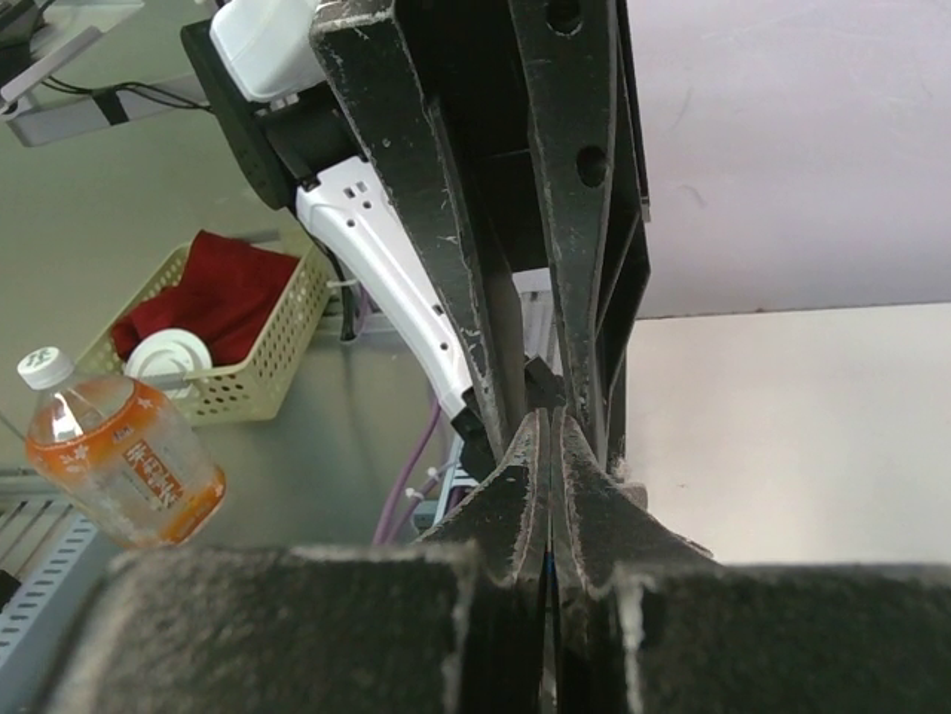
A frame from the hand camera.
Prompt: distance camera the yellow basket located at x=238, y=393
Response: 25.8 inches

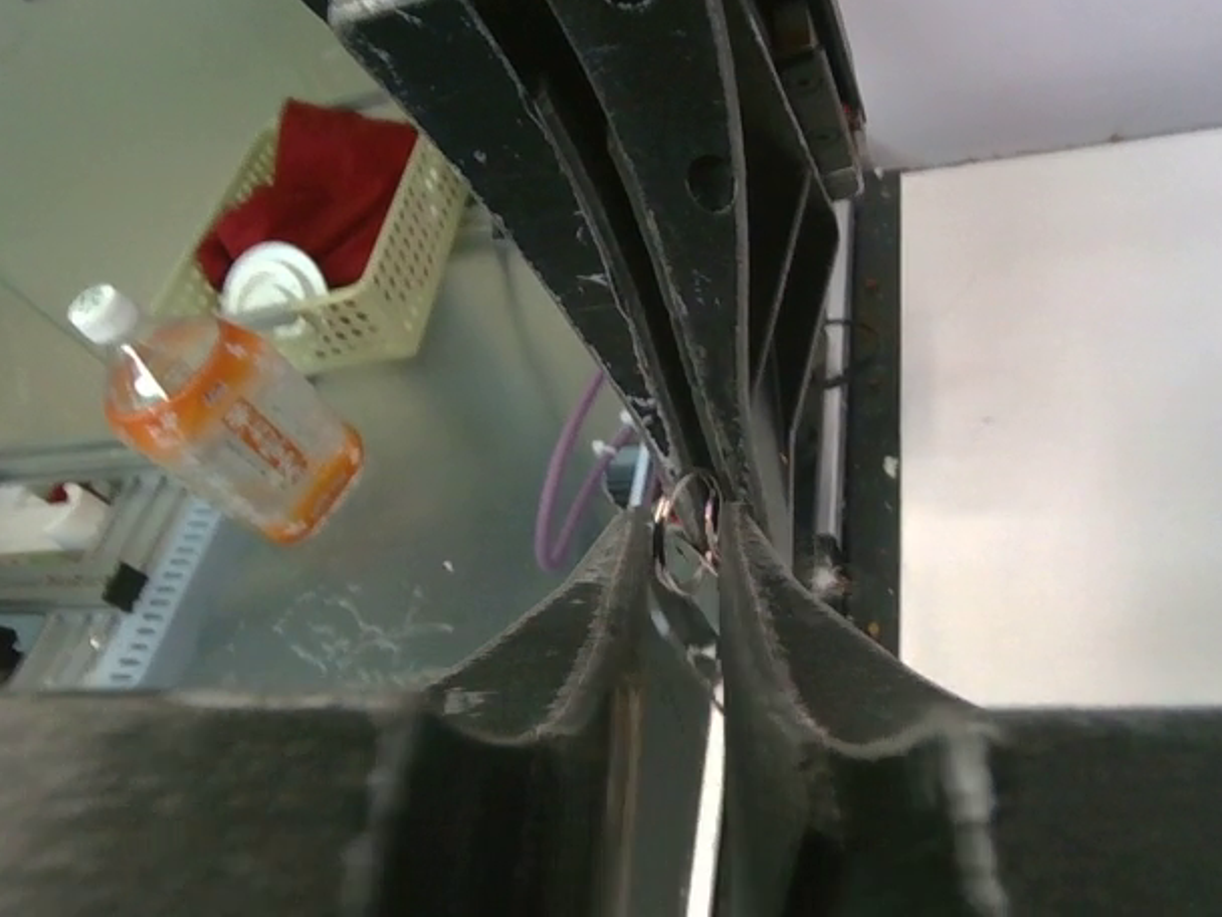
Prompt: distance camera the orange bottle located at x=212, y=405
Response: 20.1 inches

